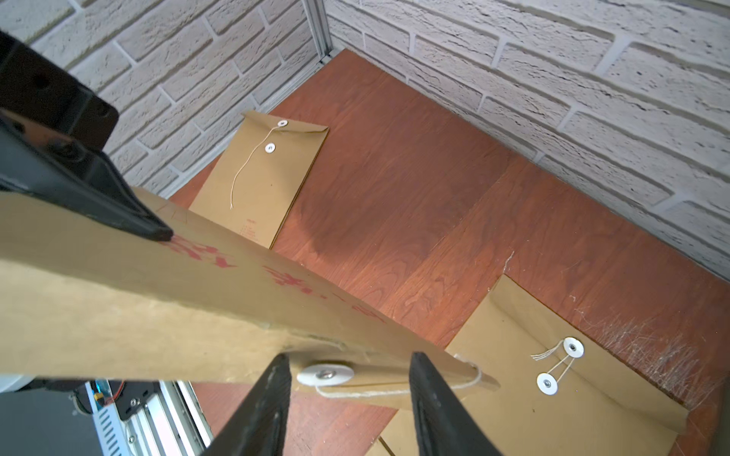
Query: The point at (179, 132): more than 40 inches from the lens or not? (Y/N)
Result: N
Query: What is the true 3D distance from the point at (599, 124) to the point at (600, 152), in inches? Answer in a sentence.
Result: In the real scene, the point at (599, 124) and the point at (600, 152) are separated by 1.8 inches, point to point.
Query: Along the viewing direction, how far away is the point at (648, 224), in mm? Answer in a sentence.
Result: The range from the camera to the point at (648, 224) is 390 millimeters.
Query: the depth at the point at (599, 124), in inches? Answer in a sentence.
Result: Looking through the camera, the point at (599, 124) is about 13.8 inches away.
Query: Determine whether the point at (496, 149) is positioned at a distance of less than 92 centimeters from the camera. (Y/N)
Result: Y
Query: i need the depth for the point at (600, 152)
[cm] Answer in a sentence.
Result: Seen from the camera, the point at (600, 152) lies at a depth of 37.5 centimeters.
